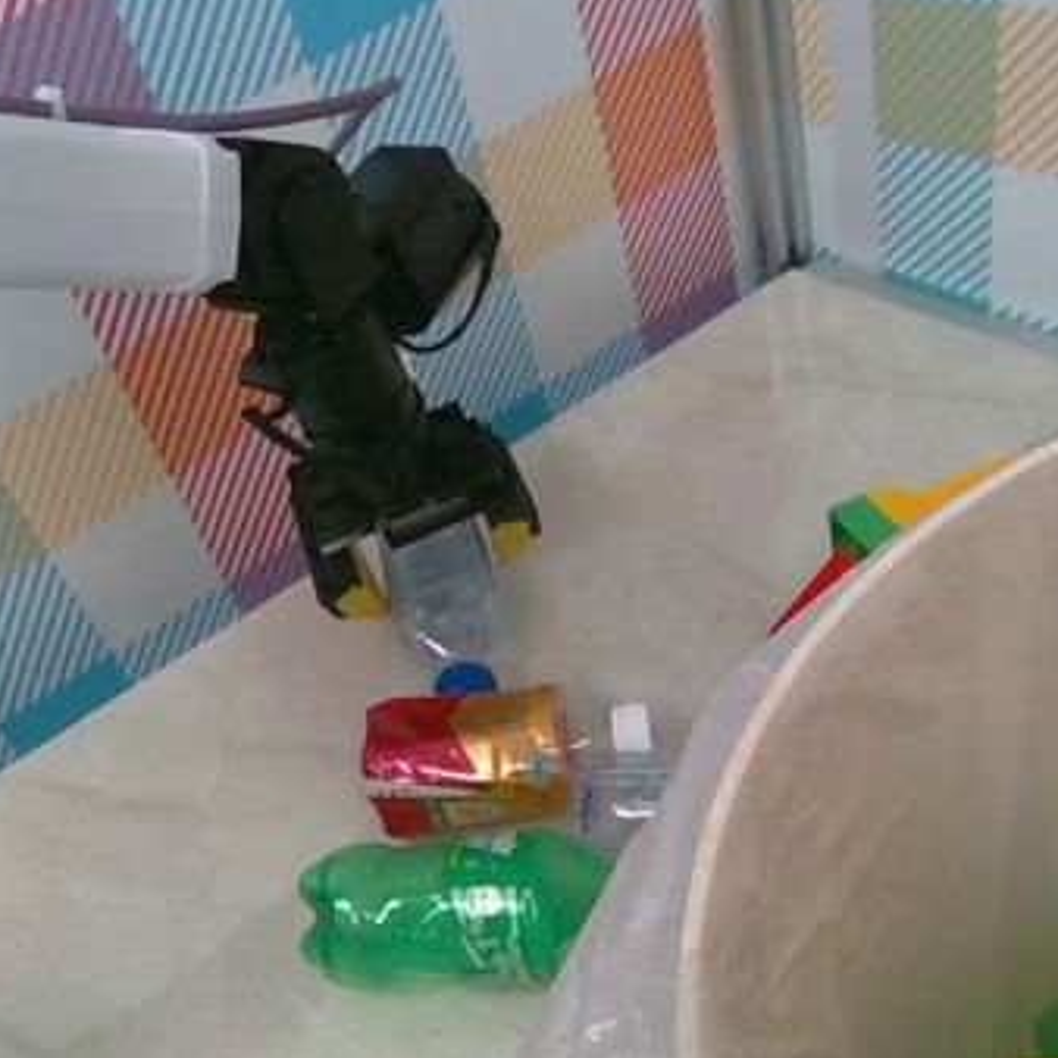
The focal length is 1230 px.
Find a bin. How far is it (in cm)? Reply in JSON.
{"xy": [1050, 765], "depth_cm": 25.9}
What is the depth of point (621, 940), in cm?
17.9
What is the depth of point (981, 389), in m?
0.686
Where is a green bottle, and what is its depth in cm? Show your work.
Pixel: (496, 906)
Endpoints: (455, 840), (455, 978)
Span in the image = 978 − 840 = 138 px
Actual span ≈ 5.5 cm
Distance from the camera = focal length × actual span ÷ span in the image = 1230 × 5.5 ÷ 138 = 49.0 cm
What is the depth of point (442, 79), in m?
0.714
